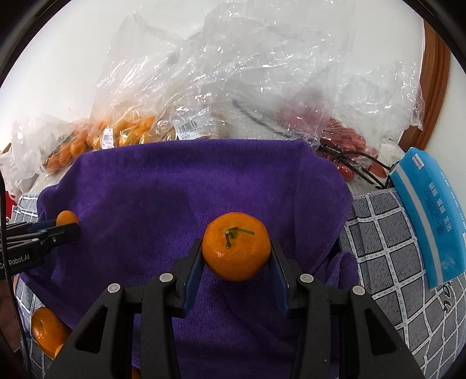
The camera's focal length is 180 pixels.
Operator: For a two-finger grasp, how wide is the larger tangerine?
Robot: The estimated width of the larger tangerine is 4.0 cm.
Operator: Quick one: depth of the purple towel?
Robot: In camera coordinates, the purple towel has a depth of 18.2 cm.
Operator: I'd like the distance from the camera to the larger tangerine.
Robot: The estimated depth of the larger tangerine from the camera is 9.3 cm.
